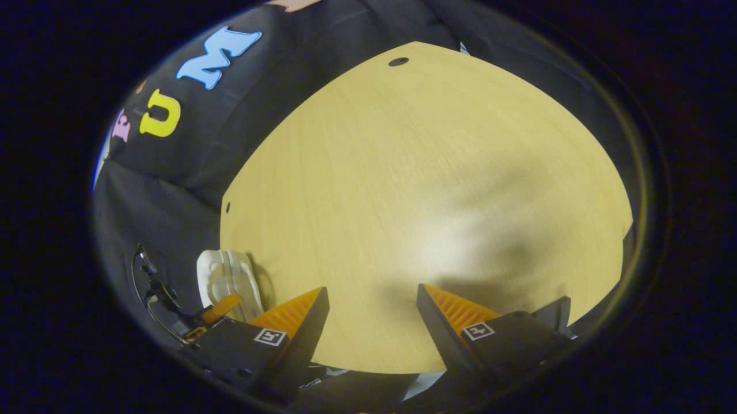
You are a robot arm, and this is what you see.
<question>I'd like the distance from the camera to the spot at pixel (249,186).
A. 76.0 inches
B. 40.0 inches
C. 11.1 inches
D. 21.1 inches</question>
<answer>D. 21.1 inches</answer>
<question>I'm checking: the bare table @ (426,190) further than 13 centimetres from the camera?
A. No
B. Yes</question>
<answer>B. Yes</answer>
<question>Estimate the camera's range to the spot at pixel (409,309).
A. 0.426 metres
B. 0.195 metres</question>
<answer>B. 0.195 metres</answer>
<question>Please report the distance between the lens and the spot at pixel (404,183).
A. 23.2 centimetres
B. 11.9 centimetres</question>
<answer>A. 23.2 centimetres</answer>
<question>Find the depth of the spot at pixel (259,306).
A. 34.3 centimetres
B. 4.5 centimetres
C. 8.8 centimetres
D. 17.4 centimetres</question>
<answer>A. 34.3 centimetres</answer>
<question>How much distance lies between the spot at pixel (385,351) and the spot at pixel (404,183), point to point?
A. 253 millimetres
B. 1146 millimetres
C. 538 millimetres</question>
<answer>A. 253 millimetres</answer>
